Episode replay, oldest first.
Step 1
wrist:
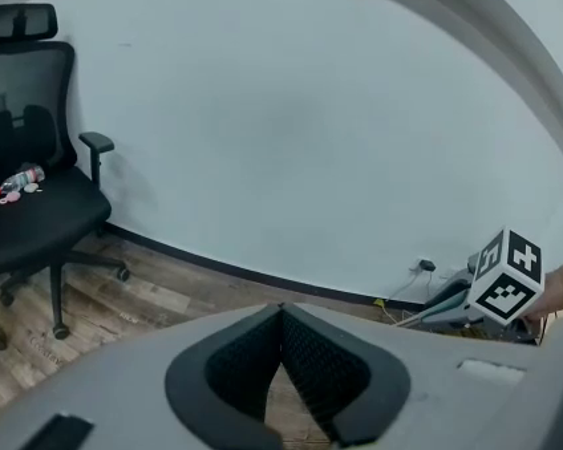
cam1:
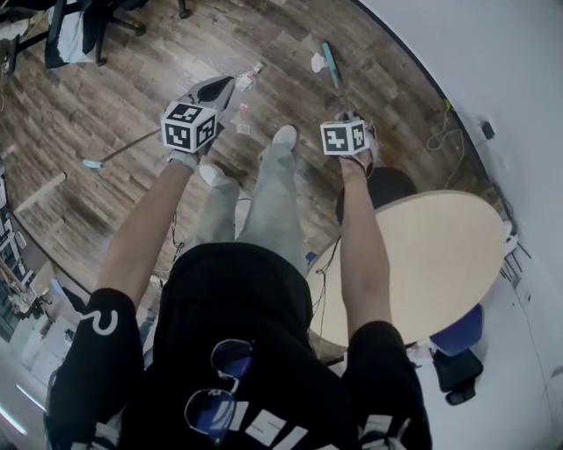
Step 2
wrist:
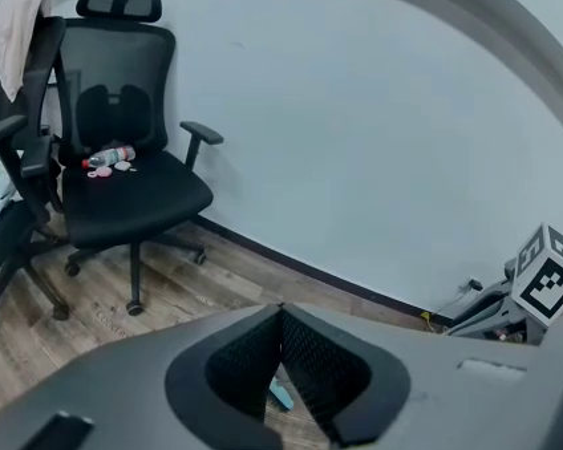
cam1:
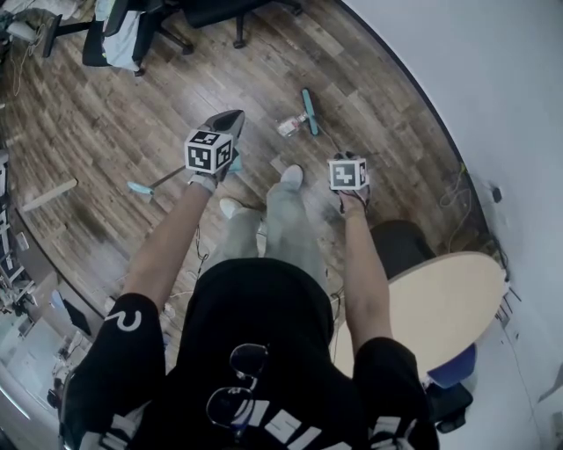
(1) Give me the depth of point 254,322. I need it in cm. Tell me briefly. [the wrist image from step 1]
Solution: The camera is 9.3 cm from point 254,322.
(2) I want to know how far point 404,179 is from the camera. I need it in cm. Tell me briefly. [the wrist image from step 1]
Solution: Estimated at 69.3 cm.
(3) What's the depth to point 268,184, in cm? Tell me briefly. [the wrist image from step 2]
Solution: Roughly 90.7 cm from the viewpoint.
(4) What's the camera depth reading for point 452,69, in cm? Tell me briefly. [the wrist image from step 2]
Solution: 44.7 cm.
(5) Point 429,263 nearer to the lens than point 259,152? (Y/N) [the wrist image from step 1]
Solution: N
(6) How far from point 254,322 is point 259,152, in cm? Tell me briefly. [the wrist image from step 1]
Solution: The distance is about 66.4 cm.
